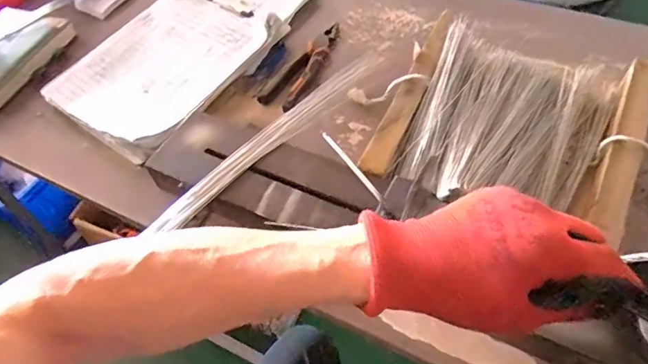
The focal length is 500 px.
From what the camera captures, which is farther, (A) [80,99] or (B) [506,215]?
(A) [80,99]

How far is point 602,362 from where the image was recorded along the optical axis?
44.7 cm

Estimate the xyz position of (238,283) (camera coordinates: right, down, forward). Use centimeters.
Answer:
(-5.1, 6.0, 29.9)

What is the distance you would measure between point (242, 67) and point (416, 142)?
10.88 inches

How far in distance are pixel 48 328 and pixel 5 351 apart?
23 millimetres

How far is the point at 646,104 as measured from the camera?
0.547 m

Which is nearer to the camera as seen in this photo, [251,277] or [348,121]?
[251,277]

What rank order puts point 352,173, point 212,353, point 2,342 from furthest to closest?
point 212,353 → point 352,173 → point 2,342

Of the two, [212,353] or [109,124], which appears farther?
[212,353]

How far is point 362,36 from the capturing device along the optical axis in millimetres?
753

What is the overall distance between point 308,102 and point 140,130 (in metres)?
0.223

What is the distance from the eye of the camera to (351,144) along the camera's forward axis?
2.094 feet

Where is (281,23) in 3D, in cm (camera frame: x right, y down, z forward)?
(-6.2, -23.1, 72.9)

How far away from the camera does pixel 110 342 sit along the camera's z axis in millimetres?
303

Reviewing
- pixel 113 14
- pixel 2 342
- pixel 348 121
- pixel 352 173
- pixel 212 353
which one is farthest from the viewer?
pixel 212 353

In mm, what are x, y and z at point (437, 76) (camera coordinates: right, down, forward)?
(137, -127, 604)

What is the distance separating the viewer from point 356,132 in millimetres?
652

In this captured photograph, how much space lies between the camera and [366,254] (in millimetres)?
293

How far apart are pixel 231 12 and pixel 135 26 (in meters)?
0.147

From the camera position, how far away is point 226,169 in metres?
0.563

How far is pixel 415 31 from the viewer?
0.757 m

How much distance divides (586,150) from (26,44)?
810mm

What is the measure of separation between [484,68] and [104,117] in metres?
0.497
